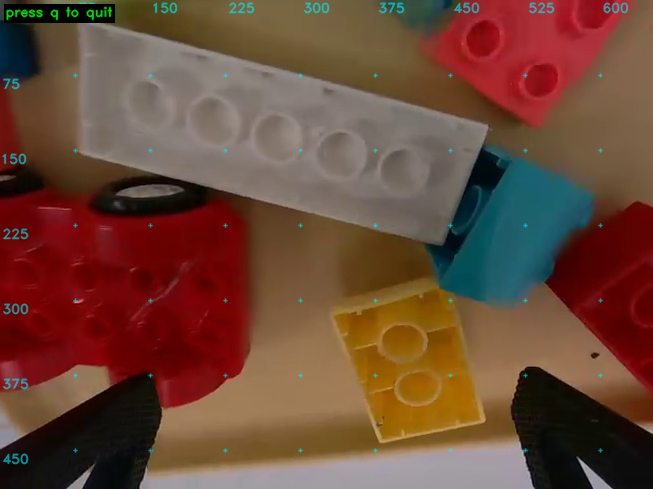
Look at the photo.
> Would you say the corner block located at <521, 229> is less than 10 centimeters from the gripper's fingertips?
yes
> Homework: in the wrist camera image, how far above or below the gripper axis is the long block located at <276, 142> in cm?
Around 5.2 centimeters up, I think.
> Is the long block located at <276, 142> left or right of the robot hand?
Easy: left.
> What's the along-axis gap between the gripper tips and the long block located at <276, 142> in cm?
Around 3.2 centimeters to go.
